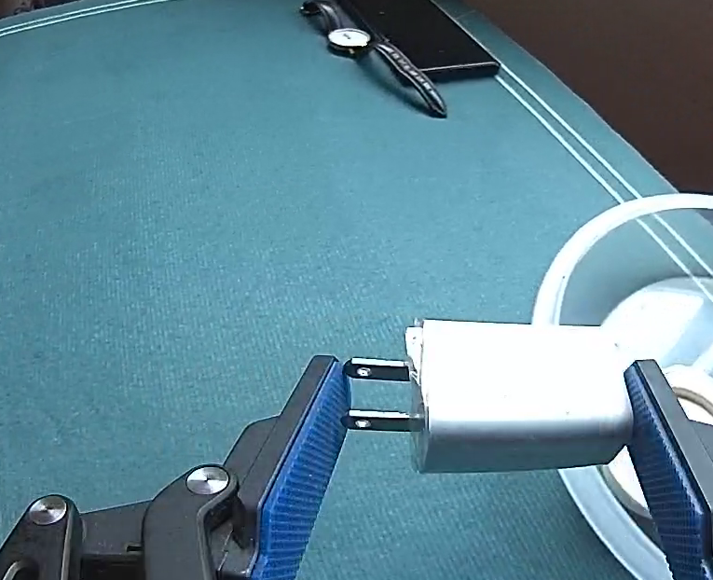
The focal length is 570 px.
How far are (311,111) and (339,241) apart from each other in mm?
112

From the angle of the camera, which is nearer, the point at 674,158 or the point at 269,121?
the point at 269,121

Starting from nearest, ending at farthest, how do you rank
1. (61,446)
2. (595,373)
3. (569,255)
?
(595,373), (61,446), (569,255)

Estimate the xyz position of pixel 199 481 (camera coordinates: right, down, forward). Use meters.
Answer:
(-0.025, 0.029, 0.083)

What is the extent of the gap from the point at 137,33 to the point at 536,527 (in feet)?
1.418

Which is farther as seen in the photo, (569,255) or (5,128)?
(5,128)

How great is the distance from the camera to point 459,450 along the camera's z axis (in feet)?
0.345

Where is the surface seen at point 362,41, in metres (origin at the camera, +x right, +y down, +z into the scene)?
(-0.001, -0.179, 0.391)

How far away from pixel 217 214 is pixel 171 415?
0.111 m

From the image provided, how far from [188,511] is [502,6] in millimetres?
579

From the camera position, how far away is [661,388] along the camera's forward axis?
95mm

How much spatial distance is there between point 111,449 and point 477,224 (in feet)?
0.663

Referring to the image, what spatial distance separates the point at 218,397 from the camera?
218 millimetres

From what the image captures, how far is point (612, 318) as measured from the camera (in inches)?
9.65

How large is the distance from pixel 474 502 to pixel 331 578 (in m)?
0.058

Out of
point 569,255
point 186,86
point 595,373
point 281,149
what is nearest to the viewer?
point 595,373

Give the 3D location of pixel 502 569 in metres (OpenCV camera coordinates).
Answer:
(0.045, 0.097, 0.176)

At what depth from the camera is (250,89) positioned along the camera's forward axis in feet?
1.167

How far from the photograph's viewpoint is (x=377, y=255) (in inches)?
10.52

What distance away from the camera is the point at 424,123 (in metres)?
0.339

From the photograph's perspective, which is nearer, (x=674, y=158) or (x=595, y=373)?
(x=595, y=373)

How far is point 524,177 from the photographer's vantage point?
1.019 ft

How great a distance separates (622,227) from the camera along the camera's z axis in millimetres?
242
